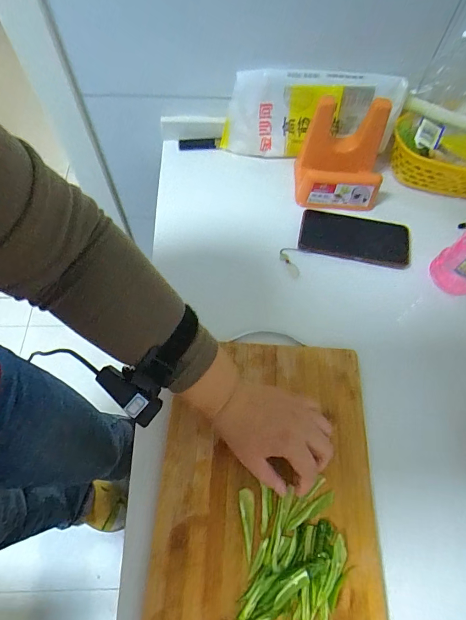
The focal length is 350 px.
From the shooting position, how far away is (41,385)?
1.703ft

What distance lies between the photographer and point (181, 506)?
37.4cm

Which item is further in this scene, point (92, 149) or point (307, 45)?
point (92, 149)

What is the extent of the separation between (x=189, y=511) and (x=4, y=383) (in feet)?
0.939

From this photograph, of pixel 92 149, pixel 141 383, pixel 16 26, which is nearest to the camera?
pixel 141 383

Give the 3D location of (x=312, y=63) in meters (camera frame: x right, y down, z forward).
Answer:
(0.107, -0.332, 0.473)

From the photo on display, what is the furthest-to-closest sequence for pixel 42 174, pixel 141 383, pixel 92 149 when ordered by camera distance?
pixel 92 149, pixel 141 383, pixel 42 174

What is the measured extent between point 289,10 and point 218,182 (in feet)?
0.958

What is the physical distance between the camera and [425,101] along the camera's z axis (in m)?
0.513

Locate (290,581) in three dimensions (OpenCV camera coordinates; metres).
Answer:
(0.054, 0.257, 0.332)

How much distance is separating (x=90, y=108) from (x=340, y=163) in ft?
1.443

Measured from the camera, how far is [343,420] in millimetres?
409

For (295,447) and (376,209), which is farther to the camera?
(376,209)

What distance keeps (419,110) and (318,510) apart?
22.18 inches

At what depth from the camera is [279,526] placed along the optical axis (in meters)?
0.360

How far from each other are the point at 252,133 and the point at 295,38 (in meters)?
0.166

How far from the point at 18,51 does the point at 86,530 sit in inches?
44.82

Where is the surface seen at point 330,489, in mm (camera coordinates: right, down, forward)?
(105, 194, 378)

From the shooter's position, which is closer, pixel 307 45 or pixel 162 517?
pixel 162 517

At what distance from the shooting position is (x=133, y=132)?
2.057 feet

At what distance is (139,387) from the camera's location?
33.7 centimetres

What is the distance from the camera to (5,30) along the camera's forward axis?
532mm

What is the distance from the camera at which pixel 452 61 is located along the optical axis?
476 mm
